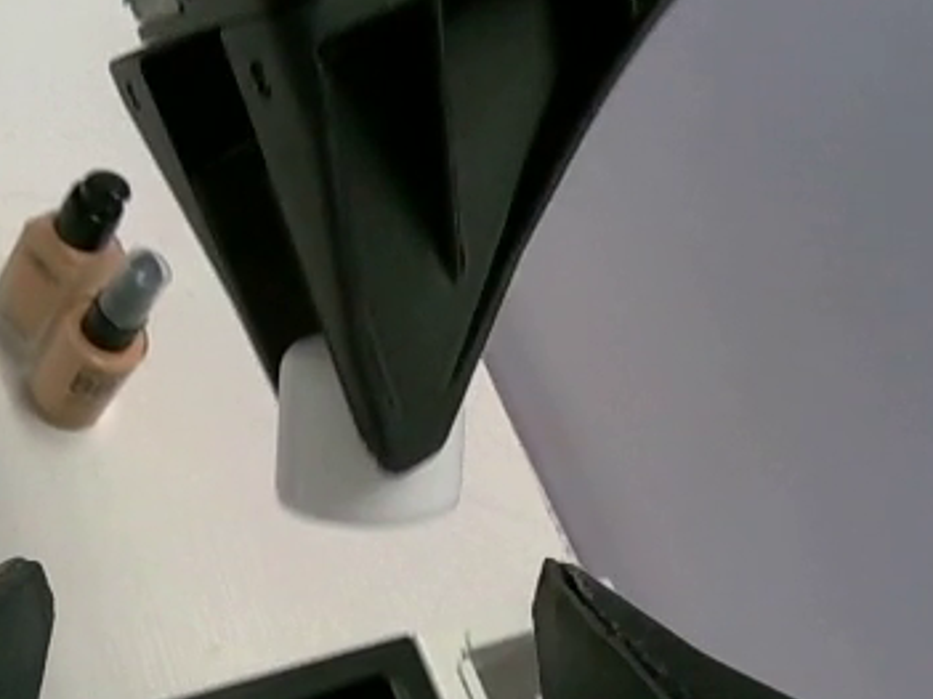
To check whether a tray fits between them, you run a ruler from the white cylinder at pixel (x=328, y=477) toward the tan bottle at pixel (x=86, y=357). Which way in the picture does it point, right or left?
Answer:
left
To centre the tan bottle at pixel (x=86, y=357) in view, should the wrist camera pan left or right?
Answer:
left
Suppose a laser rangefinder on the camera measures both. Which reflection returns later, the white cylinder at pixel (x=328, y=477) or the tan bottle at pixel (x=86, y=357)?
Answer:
the tan bottle
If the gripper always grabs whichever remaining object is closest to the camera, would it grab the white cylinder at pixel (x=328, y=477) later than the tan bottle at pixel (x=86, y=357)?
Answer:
no
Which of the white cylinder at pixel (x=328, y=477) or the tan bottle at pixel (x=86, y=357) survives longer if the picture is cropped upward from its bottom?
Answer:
the tan bottle
